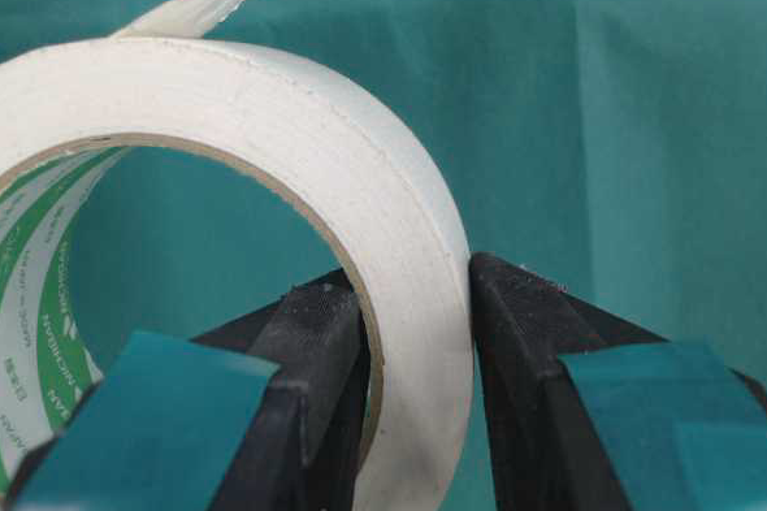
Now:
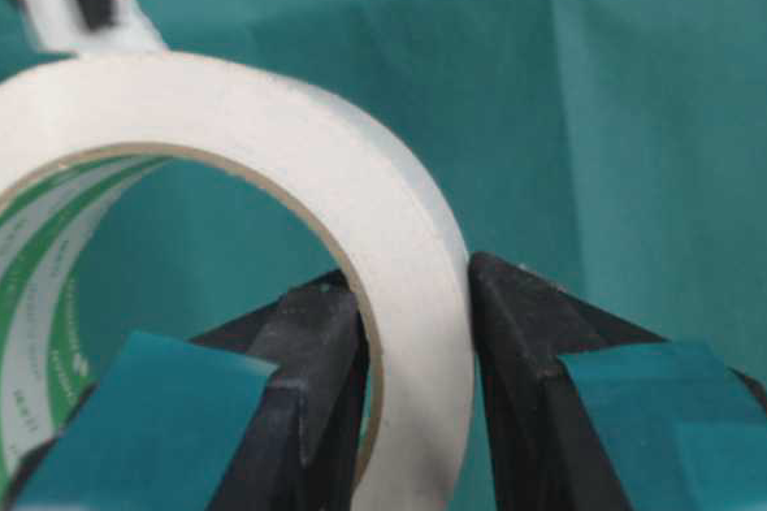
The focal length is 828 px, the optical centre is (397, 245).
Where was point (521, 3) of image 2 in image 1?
[545, 18]
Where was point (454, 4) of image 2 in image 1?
[478, 15]
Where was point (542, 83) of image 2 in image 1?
[561, 100]
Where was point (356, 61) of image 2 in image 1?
[377, 66]
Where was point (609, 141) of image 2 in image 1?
[623, 161]
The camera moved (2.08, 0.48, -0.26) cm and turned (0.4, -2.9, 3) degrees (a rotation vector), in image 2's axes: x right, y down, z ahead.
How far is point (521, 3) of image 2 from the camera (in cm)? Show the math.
Same point in image 1: (545, 18)
Lens distortion: small
Corrected for the turn = (545, 18) rotated by (-0.4, 2.9, -3) degrees = (576, 13)
Shift in x = 576 - 521 = 55 px
Pixels from centre = 576 - 397 = 179 px
Depth = (focal length * move right - pixels from centre * move ahead) / shift = (828 * 2.08 - 179 * (-0.26)) / 55 = (1722.24 - (-46.54)) / 55 = 1768.78 / 55 = 32.2 cm
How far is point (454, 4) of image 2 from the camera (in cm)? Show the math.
Same point in image 1: (478, 15)
Lens distortion: small
Corrected for the turn = (478, 15) rotated by (-0.4, 2.9, -3) degrees = (508, 15)
Shift in x = 508 - 454 = 54 px
Pixels from centre = 508 - 397 = 111 px
Depth = (focal length * move right - pixels from centre * move ahead) / shift = (828 * 2.08 - 111 * (-0.26)) / 54 = (1722.24 - (-28.86)) / 54 = 1751.1 / 54 = 32.4 cm
